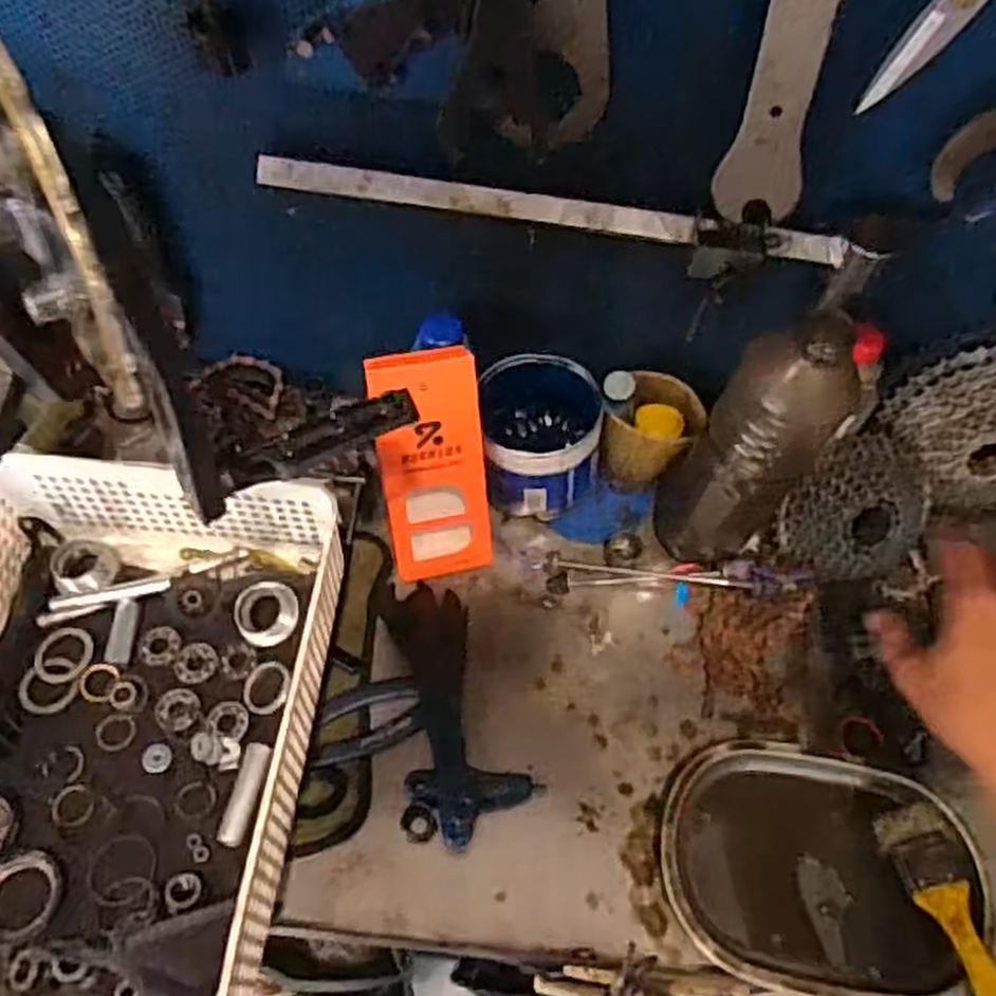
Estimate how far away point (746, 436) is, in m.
0.56
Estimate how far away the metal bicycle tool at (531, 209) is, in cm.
53.1
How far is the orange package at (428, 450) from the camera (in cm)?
63.5
